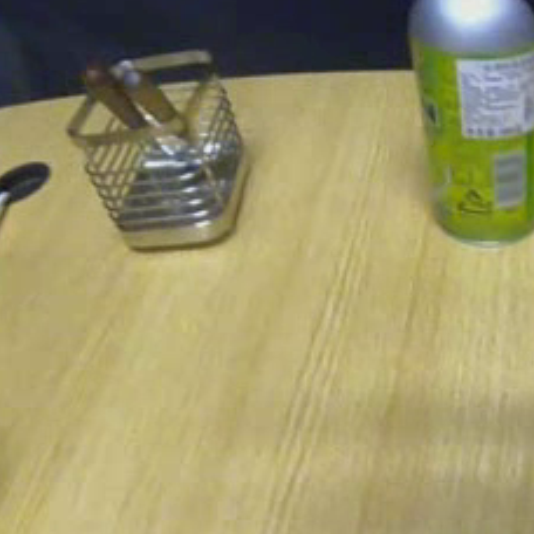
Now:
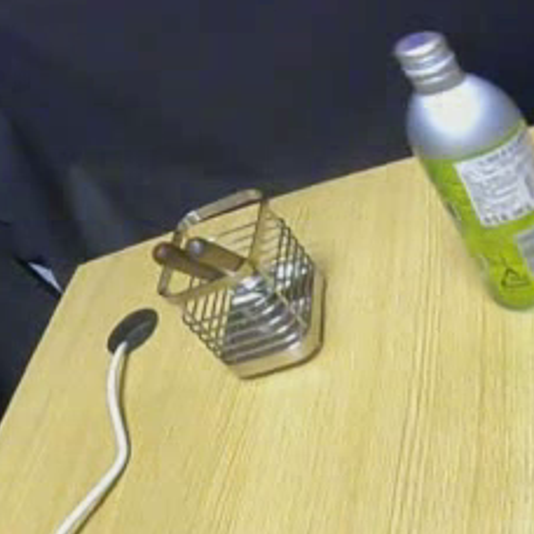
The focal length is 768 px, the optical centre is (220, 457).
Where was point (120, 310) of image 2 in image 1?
[10, 160]
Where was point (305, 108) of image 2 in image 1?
[269, 6]
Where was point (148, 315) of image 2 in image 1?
[40, 168]
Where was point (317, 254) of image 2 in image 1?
[250, 138]
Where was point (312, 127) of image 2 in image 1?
[270, 27]
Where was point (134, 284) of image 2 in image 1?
[32, 135]
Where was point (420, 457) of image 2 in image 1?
[325, 374]
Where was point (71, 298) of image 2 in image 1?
out of view
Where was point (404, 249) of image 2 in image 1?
[347, 153]
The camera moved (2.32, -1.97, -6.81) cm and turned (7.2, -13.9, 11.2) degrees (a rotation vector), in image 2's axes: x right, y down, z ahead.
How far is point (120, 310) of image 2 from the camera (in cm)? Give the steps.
Match in image 1: (10, 160)
Lens distortion: too large to triangulate
Depth ≈ 75.0 cm
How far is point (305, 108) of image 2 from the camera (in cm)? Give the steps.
Match in image 1: (269, 6)
Lens distortion: too large to triangulate
Depth ≈ 72.3 cm
